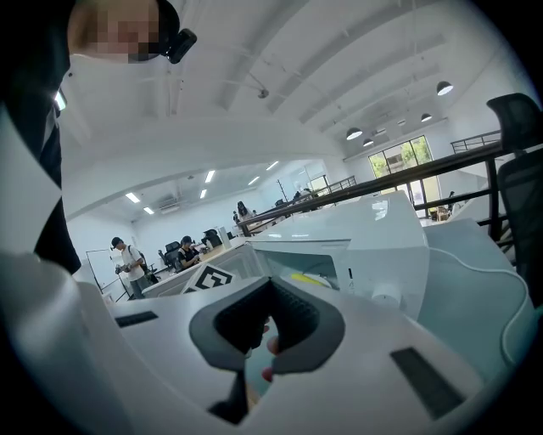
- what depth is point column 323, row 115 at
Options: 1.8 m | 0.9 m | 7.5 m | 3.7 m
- 3.7 m
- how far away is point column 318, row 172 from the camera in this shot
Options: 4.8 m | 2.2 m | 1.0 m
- 4.8 m
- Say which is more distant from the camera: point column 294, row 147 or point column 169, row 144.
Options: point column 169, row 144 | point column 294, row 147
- point column 294, row 147
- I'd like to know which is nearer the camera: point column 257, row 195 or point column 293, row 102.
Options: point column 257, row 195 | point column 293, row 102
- point column 293, row 102
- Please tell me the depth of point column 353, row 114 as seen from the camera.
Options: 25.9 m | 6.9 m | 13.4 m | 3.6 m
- 3.6 m
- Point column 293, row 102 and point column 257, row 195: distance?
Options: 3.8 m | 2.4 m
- 3.8 m
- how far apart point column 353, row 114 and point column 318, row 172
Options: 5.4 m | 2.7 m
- 2.7 m
